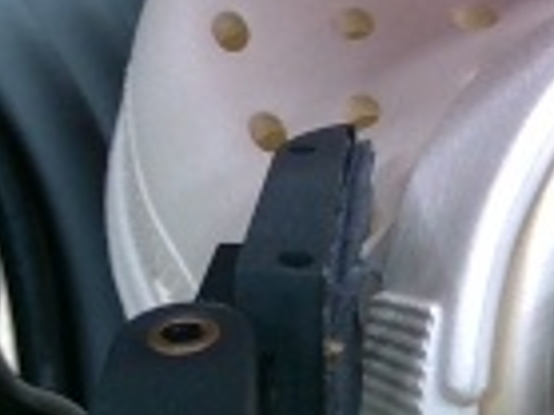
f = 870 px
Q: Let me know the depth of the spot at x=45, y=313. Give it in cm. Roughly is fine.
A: 21
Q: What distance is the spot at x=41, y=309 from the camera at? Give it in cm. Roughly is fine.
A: 21
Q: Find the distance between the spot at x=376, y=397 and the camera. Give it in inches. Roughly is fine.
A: 3
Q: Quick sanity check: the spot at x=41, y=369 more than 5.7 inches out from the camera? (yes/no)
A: yes
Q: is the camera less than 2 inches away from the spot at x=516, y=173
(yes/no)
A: no
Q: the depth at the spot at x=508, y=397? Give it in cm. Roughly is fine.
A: 7
